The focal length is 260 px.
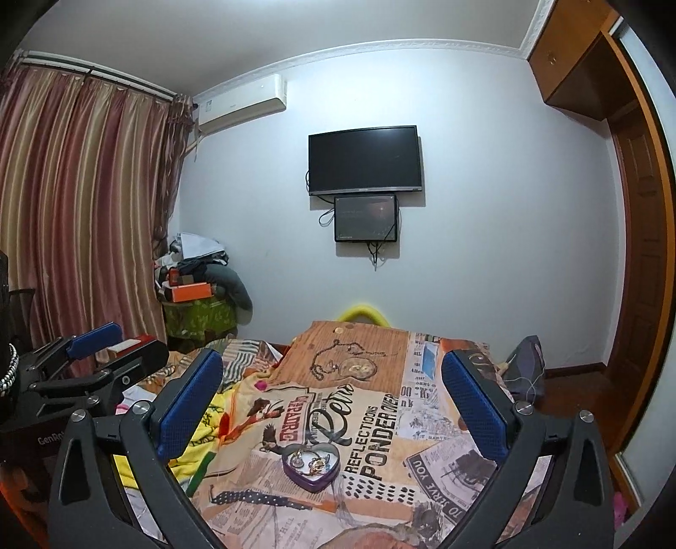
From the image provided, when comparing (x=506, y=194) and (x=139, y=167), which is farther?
(x=139, y=167)

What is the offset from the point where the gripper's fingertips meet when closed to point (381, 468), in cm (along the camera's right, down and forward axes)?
(9.3, 30.6, 24.6)

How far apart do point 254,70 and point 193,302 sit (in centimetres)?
200.7

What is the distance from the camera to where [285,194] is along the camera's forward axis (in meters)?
1.78

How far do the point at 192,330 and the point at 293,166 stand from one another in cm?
137.3

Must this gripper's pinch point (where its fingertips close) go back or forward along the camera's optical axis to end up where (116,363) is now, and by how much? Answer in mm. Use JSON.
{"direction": "back", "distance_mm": 29}

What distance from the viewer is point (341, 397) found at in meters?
0.61

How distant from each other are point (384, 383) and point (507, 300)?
47.58 inches

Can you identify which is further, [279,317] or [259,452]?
[279,317]

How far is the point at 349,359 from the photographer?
893 millimetres

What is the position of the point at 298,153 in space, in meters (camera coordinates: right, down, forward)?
(-0.226, -0.908, 1.710)

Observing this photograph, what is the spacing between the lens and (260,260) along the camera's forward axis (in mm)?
1914

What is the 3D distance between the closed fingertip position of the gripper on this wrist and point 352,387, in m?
0.63

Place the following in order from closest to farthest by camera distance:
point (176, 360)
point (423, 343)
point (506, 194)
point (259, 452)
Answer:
1. point (259, 452)
2. point (423, 343)
3. point (176, 360)
4. point (506, 194)

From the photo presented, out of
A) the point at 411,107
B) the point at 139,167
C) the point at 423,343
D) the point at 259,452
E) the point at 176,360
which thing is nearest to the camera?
the point at 259,452

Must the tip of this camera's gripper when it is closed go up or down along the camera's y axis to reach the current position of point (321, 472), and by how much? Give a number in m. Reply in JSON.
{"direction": "down", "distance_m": 0.284}

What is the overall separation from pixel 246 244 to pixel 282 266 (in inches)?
13.95

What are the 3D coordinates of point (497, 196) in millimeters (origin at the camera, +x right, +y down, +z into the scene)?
(1061, -526, 1348)

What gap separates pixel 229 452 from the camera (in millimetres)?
454

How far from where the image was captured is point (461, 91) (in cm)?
128.0

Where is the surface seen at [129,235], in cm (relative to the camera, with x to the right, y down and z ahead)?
(-152.1, -33.2, 153.2)

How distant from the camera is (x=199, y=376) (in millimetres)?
95

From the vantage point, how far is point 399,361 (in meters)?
0.85

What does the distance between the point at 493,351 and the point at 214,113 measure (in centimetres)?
286.1

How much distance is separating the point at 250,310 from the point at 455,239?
158.4 centimetres

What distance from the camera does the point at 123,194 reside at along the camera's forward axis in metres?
1.45

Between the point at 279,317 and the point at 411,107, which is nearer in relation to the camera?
the point at 411,107
